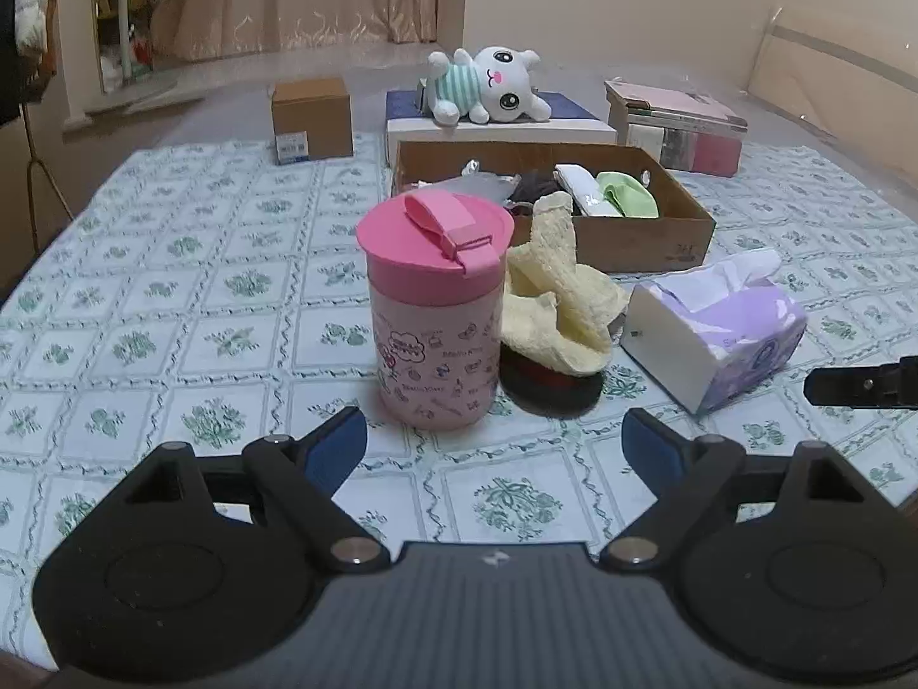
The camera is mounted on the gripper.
- If one sentence says the purple tissue pack near (717,329) is not left of centre and another says the purple tissue pack near (717,329) is not right of centre, which sentence is correct, the second or the first?
[A] the second
[B] the first
- [B] the first
- If this photo were mirrored left to right, would the small brown carton near (311,117) end up on the left half?
[A] no
[B] yes
- [A] no
- If a level laser beam moves upward across the image from its bottom, which of the pink lidded cup near (436,310) or the white plush bunny near (489,85) does it cross first?
[A] the white plush bunny
[B] the pink lidded cup
- [B] the pink lidded cup
- If the robot was trying to centre the purple tissue pack near (717,329), did its aim overshoot to the right?
[A] no
[B] yes
- [A] no
- First claim: the white plush bunny near (489,85) is not nearer the camera than the pink lidded cup near (436,310). Second claim: the pink lidded cup near (436,310) is not nearer the camera than the white plush bunny near (489,85). Which is mistaken, the first claim or the second claim?
[A] the first claim
[B] the second claim
- [B] the second claim
- Would the white plush bunny near (489,85) need a longer hook than the pink lidded cup near (436,310) to pull it in to the camera?
[A] yes
[B] no
- [A] yes
